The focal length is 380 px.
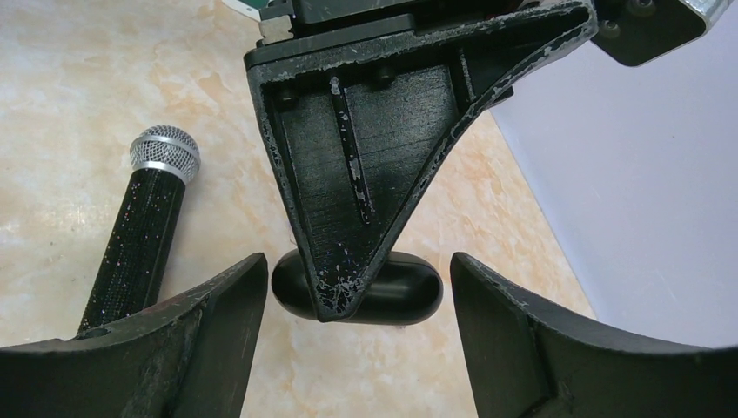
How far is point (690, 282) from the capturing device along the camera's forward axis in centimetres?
46.8

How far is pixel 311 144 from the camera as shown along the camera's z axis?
0.380ft

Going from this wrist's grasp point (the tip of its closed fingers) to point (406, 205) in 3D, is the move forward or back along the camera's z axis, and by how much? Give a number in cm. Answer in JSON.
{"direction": "back", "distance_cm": 3.0}

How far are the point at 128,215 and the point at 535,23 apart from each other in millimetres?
274

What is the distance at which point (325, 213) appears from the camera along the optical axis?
119 mm

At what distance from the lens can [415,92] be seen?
0.114 meters

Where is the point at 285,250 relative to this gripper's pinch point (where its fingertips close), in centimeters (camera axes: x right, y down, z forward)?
(-7.3, 1.5, 20.1)

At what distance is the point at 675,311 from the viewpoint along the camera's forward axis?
1.582ft

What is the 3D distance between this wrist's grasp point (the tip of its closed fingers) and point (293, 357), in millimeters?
197

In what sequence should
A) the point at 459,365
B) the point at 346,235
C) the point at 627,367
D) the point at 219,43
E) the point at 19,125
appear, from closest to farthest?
the point at 627,367
the point at 346,235
the point at 19,125
the point at 459,365
the point at 219,43

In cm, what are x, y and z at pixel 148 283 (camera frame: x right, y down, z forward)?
(-14.9, 4.9, 25.3)

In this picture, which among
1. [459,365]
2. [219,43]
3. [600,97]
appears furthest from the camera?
[600,97]

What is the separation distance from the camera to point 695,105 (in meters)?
0.453

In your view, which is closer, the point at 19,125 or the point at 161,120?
the point at 19,125

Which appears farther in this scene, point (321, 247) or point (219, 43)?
point (219, 43)

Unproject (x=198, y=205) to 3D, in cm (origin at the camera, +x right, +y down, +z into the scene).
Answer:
(-14.9, -0.6, 32.8)

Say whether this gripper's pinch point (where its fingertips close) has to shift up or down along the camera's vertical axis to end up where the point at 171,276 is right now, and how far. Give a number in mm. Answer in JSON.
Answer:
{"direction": "down", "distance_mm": 30}

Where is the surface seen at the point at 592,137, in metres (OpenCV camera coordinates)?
(0.330, -0.110, 0.553)

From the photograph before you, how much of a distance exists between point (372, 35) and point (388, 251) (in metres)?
0.065

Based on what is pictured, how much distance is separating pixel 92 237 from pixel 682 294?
645 millimetres

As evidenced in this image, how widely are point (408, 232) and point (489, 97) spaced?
33.0cm

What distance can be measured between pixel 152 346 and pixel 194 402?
0.081ft

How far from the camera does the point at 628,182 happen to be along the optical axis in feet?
1.696

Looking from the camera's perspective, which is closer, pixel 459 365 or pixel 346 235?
pixel 346 235

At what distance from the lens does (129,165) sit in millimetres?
315

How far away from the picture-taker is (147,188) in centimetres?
27.5

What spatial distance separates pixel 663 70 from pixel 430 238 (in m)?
0.373
